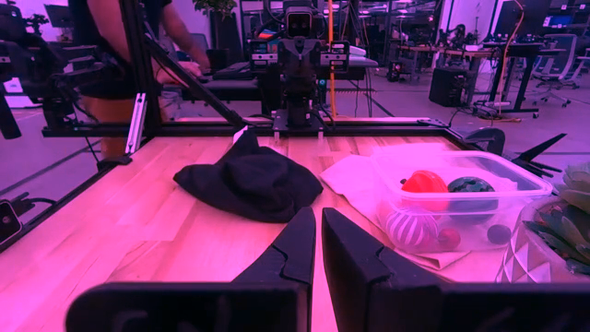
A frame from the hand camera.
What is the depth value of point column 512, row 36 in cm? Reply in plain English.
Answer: Estimated at 345.7 cm.
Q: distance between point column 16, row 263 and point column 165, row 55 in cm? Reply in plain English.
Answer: Somewhere around 51.1 cm.
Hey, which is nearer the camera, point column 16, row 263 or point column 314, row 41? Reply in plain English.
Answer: Point column 16, row 263 is nearer the lens.
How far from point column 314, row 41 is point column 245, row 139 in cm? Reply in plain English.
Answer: approx 21.5 cm
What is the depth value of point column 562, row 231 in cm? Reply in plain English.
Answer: 16.2 cm from the camera.
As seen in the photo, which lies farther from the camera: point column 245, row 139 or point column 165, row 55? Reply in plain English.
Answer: I'd go with point column 165, row 55.
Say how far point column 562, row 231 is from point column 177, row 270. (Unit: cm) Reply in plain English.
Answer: Somewhere around 31.8 cm.
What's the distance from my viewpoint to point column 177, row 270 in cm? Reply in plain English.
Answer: It's roughly 31.5 cm from the lens.
